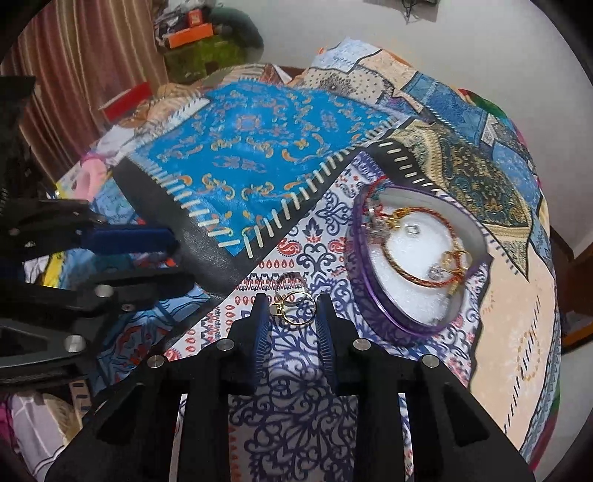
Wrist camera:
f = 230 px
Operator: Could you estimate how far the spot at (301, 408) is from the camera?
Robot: 3.7 inches.
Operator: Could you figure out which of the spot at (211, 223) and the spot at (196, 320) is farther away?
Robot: The spot at (211, 223).
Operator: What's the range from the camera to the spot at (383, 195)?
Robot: 5.5 inches.
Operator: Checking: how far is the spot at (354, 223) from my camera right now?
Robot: 5.4 inches.
